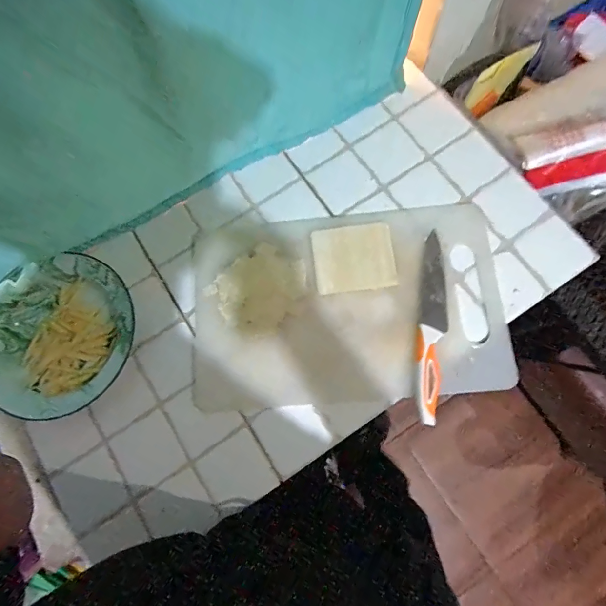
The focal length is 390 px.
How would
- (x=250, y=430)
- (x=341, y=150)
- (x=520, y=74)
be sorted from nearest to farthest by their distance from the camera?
(x=250, y=430)
(x=341, y=150)
(x=520, y=74)

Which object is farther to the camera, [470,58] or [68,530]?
[470,58]

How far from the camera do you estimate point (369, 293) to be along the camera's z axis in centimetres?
51.2

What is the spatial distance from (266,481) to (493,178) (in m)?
0.50

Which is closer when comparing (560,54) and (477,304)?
(477,304)

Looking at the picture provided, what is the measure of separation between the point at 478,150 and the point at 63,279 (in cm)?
59.8

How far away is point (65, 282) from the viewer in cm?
52.1

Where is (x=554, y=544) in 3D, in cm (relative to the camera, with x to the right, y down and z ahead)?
(80.3, 77.4, 123.8)

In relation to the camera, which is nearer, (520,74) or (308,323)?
(308,323)

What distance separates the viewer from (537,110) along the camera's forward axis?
0.57 metres

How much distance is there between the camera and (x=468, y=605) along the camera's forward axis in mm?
1232

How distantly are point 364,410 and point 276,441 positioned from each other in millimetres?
115

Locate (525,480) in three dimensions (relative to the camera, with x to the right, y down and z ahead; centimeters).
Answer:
(73.4, 58.5, 127.6)

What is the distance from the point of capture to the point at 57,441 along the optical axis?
0.48 meters

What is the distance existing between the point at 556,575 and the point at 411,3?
1.59 metres

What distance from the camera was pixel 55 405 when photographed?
48.4 centimetres

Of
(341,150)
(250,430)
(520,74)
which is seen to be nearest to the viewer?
(250,430)

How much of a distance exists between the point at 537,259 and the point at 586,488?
1153 millimetres

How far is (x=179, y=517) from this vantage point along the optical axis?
46.3 centimetres

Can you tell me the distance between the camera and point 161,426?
1.609 feet

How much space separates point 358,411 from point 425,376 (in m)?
0.09

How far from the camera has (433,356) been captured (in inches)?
18.37

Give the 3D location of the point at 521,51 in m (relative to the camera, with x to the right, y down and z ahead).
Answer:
(0.332, -0.382, 0.588)
